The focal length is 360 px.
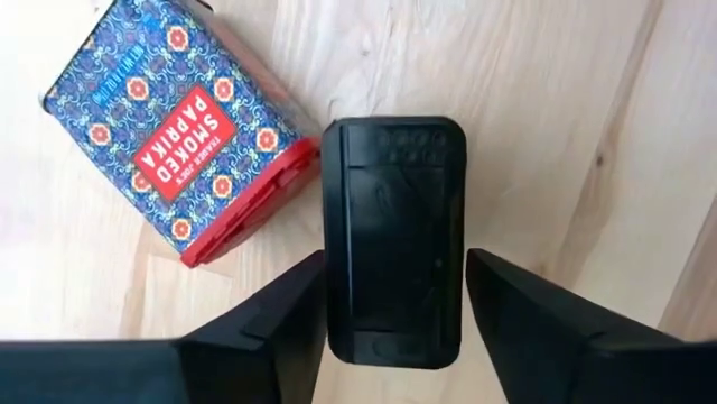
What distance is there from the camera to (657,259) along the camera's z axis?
14.6cm

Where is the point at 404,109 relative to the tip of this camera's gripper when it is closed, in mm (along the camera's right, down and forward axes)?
(8, -59, 40)

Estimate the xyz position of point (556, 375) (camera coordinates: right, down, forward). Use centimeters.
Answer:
(3.5, 3.0, 6.4)

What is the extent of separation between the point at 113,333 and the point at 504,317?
20.5 cm

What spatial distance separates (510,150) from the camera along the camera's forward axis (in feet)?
0.482

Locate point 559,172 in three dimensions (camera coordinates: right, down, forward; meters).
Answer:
(0.080, -0.013, 0.146)

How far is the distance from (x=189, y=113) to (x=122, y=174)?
0.035 m

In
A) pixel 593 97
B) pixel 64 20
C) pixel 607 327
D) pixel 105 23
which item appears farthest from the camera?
pixel 64 20

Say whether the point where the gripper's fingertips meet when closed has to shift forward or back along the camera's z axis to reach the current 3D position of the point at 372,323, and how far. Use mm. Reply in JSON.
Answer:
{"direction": "back", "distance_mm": 20}

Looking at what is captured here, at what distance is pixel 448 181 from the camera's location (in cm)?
8.4

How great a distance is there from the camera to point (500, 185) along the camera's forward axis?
0.492 feet

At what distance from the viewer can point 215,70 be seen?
117mm

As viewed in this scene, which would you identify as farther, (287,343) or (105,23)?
(105,23)

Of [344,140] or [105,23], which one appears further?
[105,23]

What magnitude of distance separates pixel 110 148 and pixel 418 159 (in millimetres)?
110

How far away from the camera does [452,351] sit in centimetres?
9.0

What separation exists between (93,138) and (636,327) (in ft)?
0.531

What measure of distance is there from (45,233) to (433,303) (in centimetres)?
20.9

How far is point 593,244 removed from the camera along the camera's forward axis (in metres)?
0.149

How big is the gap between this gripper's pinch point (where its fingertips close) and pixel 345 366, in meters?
0.091

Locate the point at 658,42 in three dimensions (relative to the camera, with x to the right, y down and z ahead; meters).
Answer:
(0.110, -0.060, 0.133)

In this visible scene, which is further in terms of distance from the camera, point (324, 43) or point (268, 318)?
point (324, 43)

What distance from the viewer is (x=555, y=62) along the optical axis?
0.139 metres

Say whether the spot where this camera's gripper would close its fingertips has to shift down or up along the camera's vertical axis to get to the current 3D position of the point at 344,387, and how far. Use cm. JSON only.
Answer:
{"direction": "down", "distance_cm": 7.1}

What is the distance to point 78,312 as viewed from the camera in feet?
0.637

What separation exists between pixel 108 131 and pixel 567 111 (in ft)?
0.558

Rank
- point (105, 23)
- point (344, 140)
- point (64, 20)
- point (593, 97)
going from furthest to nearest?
1. point (64, 20)
2. point (593, 97)
3. point (105, 23)
4. point (344, 140)
